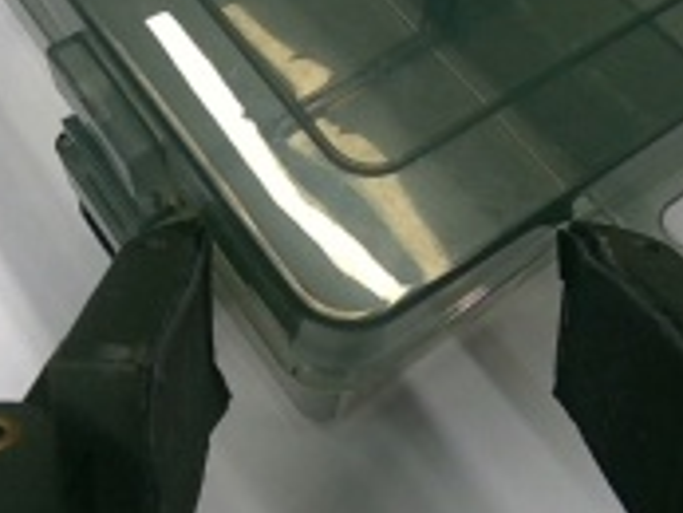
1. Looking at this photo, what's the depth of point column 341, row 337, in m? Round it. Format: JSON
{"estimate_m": 0.08}
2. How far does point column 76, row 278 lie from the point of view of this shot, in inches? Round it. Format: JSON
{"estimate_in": 6}
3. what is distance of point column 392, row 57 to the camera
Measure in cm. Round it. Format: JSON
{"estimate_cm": 16}
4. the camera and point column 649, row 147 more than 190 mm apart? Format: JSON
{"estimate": false}
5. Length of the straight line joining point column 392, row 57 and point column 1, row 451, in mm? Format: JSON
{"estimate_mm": 115}
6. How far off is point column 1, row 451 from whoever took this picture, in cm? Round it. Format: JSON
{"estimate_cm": 6}
